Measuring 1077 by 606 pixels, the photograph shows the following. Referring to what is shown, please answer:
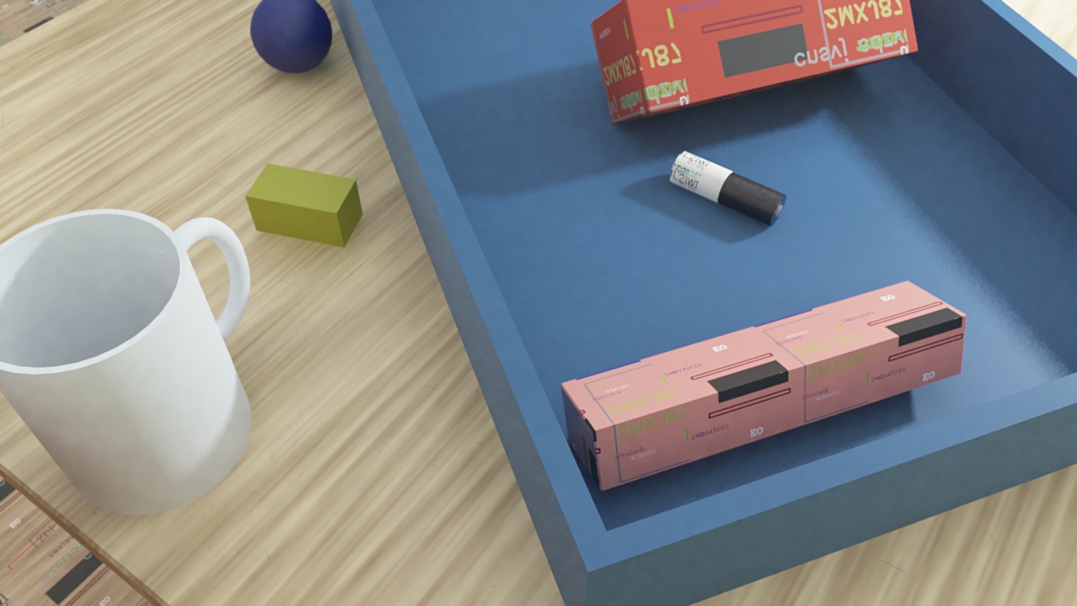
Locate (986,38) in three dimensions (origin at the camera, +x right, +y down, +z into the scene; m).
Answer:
(0.294, -0.174, 0.598)

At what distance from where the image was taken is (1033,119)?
1.899 feet

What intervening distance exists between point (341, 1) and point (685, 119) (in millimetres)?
255

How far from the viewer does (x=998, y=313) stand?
0.515 metres

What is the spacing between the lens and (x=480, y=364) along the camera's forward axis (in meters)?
0.463

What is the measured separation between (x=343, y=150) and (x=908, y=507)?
0.407 m

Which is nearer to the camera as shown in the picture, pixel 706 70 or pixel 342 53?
pixel 706 70

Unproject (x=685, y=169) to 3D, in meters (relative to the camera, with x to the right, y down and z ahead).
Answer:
(0.091, -0.083, 0.567)

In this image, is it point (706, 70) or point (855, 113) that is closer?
point (706, 70)

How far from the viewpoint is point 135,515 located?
1.431 feet

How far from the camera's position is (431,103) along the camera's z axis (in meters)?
0.638

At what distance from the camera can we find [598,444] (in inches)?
16.17

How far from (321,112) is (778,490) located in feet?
1.388

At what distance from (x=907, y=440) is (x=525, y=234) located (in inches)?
10.18

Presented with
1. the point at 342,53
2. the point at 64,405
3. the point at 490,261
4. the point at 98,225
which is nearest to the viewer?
the point at 64,405

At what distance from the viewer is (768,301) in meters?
0.521

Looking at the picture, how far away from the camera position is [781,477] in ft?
1.200
